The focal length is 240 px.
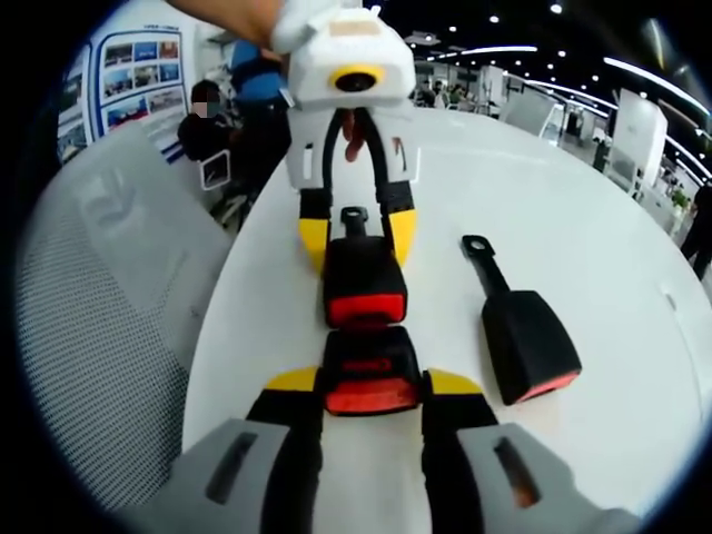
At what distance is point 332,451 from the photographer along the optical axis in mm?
101

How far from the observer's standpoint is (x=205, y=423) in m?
0.10

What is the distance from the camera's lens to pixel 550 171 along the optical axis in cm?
41.9

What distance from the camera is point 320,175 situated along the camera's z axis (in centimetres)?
15.4

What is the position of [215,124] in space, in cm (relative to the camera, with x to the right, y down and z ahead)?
(-107.6, -107.6, 119.3)

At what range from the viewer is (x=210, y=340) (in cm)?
14.9

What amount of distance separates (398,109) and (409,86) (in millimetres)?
29

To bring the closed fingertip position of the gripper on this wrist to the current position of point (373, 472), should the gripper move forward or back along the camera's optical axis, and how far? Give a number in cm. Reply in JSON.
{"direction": "back", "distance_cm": 3.4}

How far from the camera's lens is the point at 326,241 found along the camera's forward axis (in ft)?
0.56

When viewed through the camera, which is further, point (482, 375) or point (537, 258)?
point (537, 258)

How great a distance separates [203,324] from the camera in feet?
0.58

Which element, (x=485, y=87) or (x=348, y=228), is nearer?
(x=348, y=228)

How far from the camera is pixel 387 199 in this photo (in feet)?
0.54

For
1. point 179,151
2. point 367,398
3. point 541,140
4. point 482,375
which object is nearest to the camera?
point 367,398

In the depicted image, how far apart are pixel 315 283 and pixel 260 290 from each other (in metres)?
0.05

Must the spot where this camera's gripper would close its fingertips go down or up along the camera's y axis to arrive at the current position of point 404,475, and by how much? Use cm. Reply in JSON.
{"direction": "down", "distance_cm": 4.4}

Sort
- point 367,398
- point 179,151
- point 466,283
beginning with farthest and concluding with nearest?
point 179,151 > point 466,283 > point 367,398

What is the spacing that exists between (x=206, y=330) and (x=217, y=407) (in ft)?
0.22

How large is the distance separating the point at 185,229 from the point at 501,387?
0.29 m

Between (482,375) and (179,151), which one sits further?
(179,151)

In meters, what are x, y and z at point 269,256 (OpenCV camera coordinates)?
(-0.091, -0.016, 0.213)

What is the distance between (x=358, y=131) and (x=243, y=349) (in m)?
0.20

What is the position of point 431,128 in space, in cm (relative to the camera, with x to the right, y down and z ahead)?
(20.9, -45.8, 62.5)

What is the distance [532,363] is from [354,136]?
21.9 cm

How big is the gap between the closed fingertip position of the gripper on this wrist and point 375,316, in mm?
39

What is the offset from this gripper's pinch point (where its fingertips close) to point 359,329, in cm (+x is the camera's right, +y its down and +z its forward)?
(-0.7, -3.0, 0.6)

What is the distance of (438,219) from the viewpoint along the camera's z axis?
0.24m
